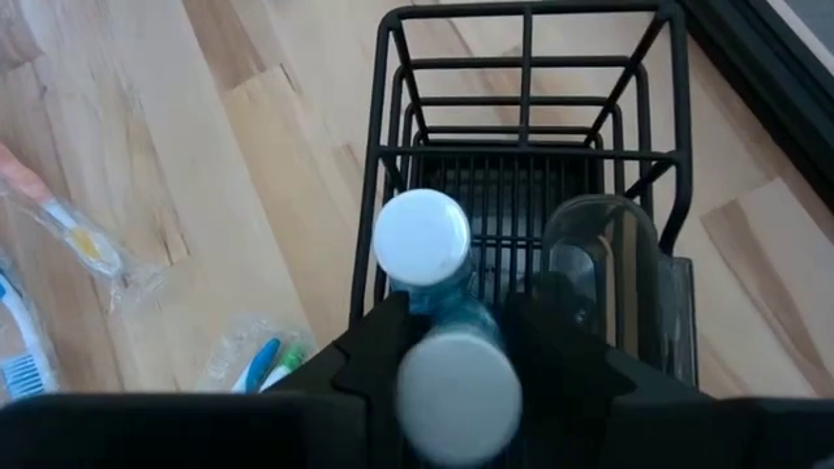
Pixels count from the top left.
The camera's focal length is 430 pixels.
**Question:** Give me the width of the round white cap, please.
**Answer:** approx. 21mm

